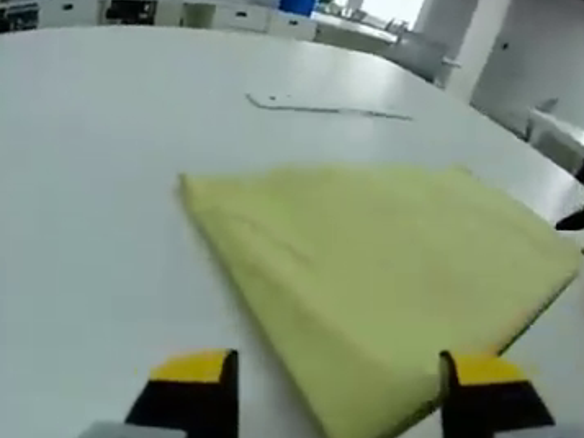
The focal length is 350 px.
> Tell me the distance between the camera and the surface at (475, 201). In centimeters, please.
approximately 34.5 centimetres
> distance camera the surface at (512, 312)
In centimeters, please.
approximately 21.9 centimetres
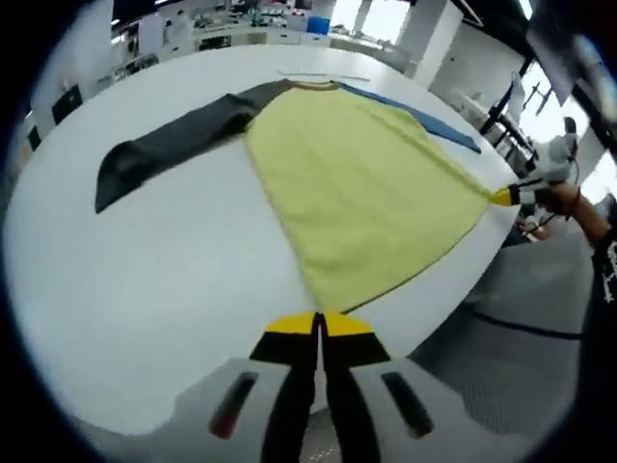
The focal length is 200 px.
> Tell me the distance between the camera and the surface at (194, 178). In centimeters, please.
approximately 19.1 centimetres
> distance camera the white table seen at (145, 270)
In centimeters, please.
approximately 13.1 centimetres
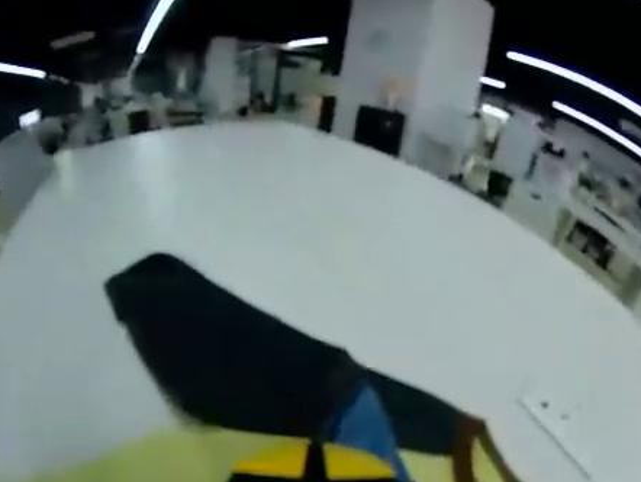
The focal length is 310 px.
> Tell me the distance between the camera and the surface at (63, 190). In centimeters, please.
approximately 58.2 centimetres
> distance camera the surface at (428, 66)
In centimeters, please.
approximately 220.4 centimetres
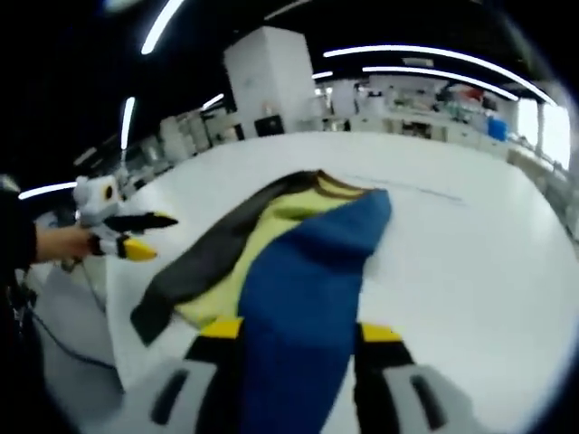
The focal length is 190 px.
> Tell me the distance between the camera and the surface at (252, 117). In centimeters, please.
approximately 259.9 centimetres
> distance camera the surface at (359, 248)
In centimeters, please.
approximately 19.5 centimetres
